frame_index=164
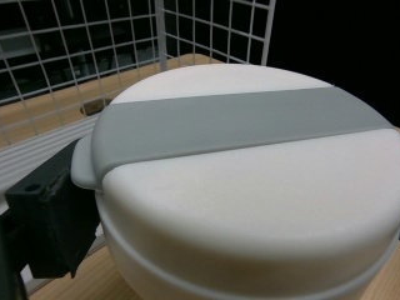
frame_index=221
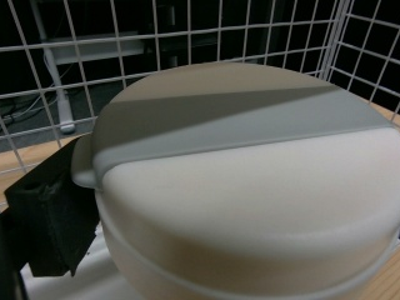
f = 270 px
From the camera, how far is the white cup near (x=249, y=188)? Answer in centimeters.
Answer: Around 5.5cm.
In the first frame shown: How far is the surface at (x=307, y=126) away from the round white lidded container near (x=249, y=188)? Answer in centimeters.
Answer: Around 2.8cm.
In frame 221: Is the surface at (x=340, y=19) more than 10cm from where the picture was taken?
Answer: Yes.
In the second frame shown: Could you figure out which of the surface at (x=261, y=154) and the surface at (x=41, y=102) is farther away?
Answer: The surface at (x=41, y=102).
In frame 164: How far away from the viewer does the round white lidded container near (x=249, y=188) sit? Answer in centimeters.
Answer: Around 5.6cm.
